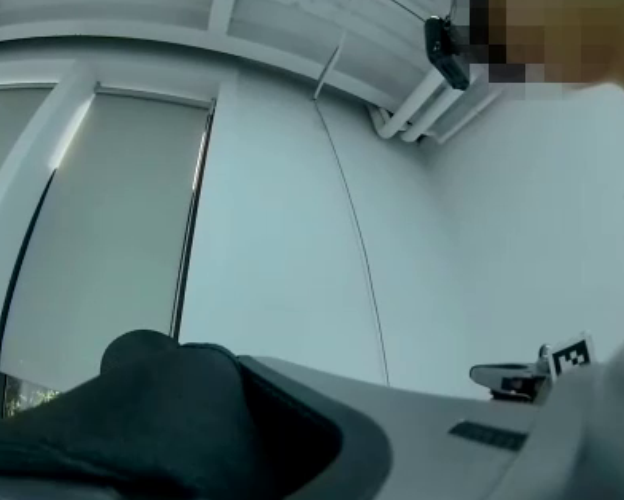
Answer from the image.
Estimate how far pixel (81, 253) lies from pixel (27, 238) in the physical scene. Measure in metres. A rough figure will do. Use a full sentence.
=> Between pixel (27, 238) and pixel (81, 253), the distance is 0.29 m.
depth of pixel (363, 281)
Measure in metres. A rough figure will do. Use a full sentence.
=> The estimated depth of pixel (363, 281) from the camera is 1.06 m.
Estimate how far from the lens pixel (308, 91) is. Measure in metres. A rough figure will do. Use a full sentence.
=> Looking through the camera, pixel (308, 91) is about 1.41 m away.
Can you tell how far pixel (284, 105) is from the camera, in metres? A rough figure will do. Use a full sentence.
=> Along the camera's viewing axis, pixel (284, 105) is 1.24 m out.
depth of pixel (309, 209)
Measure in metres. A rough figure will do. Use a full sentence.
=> From where the picture was taken, pixel (309, 209) is about 1.05 m away.
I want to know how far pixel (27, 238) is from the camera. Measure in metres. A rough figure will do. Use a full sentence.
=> Along the camera's viewing axis, pixel (27, 238) is 0.54 m out.
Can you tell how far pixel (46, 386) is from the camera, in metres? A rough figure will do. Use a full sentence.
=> Along the camera's viewing axis, pixel (46, 386) is 0.46 m out.
